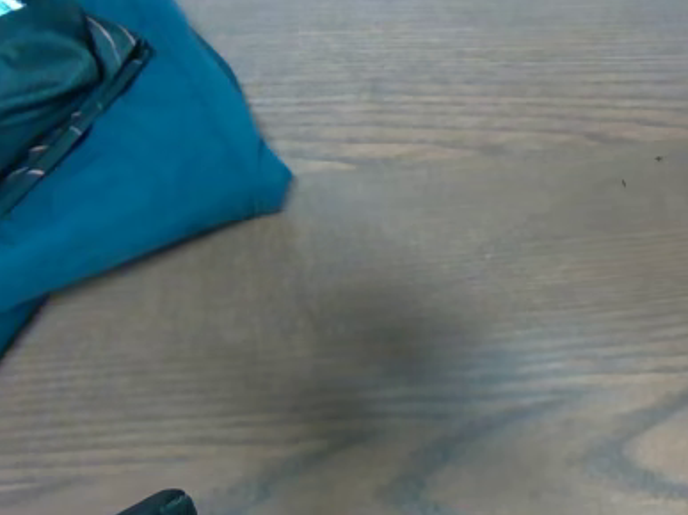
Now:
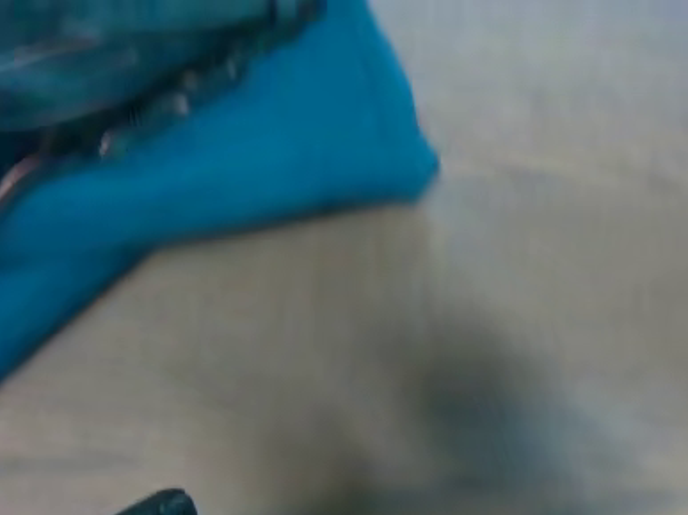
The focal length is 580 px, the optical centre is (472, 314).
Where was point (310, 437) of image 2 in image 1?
[223, 429]
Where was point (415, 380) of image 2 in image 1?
[302, 364]
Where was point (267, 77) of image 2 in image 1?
[111, 129]
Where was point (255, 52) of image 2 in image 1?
[94, 109]
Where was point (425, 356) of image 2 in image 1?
[308, 341]
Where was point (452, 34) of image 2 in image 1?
[285, 36]
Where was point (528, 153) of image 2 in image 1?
[371, 142]
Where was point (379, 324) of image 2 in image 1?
[264, 322]
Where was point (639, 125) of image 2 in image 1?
[466, 96]
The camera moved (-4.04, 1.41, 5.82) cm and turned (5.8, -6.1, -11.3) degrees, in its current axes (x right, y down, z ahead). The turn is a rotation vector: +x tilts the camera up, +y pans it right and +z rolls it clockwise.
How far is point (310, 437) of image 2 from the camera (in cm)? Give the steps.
Match in image 1: (223, 429)
Lens distortion: small
Without the rotation = (223, 429) rotated by (-5.8, 6.1, 11.3) degrees = (266, 440)
Parallax in x = 266 − 310 = -44 px
Pixels from centre = 266 − 472 = -206 px
Depth = (focal length × move right − pixels from centre × move ahead) ÷ parallax = (580 × (-4.04) − (-206) × 5.82) ÷ (-44) = (-2343.2 − (-1198.92)) ÷ (-44) = -1144.28 ÷ (-44) = 26.0 cm
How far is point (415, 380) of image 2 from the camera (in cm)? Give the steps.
Match in image 1: (302, 364)
Lens distortion: small
Without the rotation = (302, 364) rotated by (-5.8, 6.1, 11.3) degrees = (353, 393)
Parallax in x = 353 − 415 = -62 px
Pixels from centre = 353 − 472 = -119 px
Depth = (focal length × move right − pixels from centre × move ahead) ÷ parallax = (580 × (-4.04) − (-119) × 5.82) ÷ (-62) = (-2343.2 − (-692.58)) ÷ (-62) = -1650.62 ÷ (-62) = 26.6 cm
